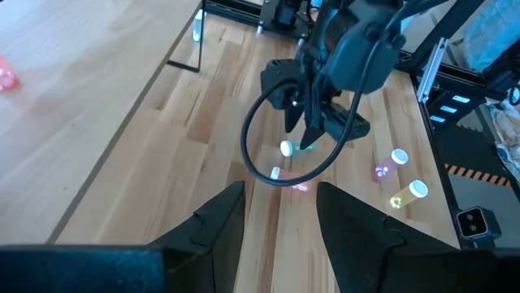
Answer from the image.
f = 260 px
- depth at the pink bottle at (398, 159): 43.4 cm.
- lateral gap to the pink bottle at (398, 159): Right by 21.5 cm.
